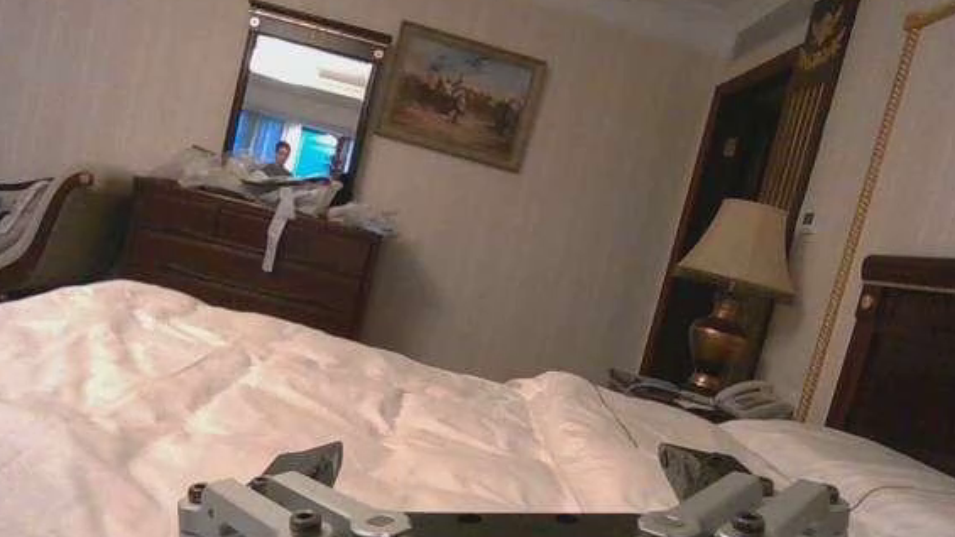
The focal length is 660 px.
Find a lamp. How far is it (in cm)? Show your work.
Position in the image: (739, 255)
Edge pixels: (690, 341), (785, 212)
Apparent span = sqrt((785 - 690)^2 + (341 - 212)^2) = 160 px
Actual span: about 58.2 cm
Distance = focal length * actual span / apparent span = 660 * 58.2 / 160 = 240.1 cm
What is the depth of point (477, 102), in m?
3.633
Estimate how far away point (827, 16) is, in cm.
266.0
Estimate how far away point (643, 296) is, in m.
3.829
